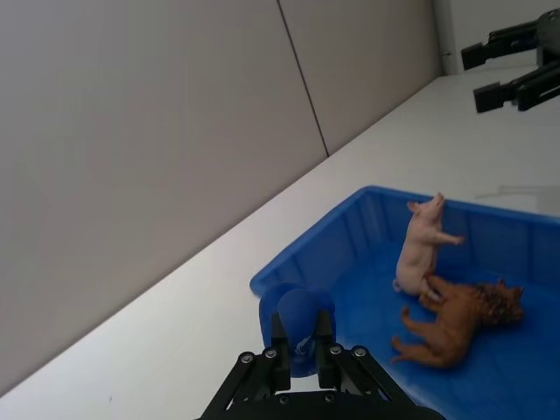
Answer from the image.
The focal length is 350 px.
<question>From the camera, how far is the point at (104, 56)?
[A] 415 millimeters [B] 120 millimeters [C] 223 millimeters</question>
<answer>[A] 415 millimeters</answer>
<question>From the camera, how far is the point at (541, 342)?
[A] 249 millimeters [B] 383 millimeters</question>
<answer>[A] 249 millimeters</answer>
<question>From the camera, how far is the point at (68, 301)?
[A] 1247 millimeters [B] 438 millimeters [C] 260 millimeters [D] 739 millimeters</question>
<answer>[B] 438 millimeters</answer>
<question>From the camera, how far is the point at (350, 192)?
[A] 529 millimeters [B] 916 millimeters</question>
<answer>[A] 529 millimeters</answer>
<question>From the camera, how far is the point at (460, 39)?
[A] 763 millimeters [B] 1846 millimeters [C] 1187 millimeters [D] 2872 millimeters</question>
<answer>[A] 763 millimeters</answer>
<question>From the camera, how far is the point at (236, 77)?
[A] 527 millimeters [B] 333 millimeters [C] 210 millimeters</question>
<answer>[A] 527 millimeters</answer>
